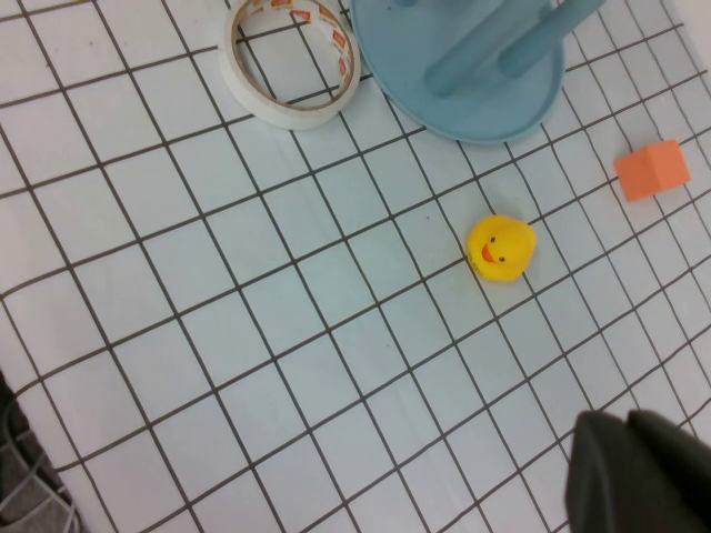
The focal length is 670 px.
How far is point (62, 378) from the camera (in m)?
0.357
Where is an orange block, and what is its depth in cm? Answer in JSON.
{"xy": [652, 170], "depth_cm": 52.9}
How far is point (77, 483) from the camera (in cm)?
35.2
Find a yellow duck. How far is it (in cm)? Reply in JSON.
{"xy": [499, 245], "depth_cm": 44.7}
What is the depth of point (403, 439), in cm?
43.1
